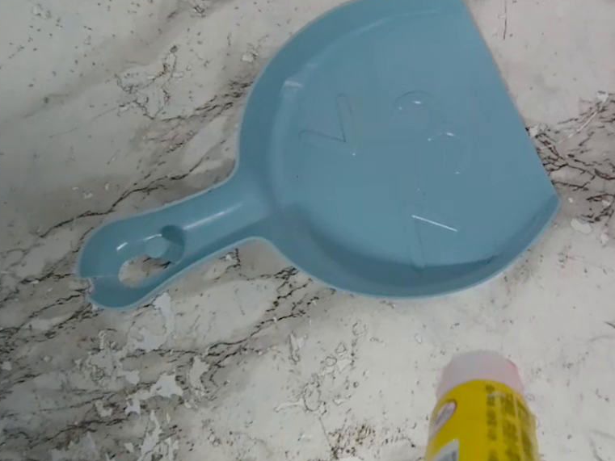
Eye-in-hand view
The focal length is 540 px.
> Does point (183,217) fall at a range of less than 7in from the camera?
No
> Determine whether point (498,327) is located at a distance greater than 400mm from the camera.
No
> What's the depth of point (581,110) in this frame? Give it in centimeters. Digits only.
24.4
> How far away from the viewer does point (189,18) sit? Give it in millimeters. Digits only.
319
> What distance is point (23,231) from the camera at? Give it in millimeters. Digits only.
325
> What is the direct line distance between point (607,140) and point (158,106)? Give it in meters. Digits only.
0.231
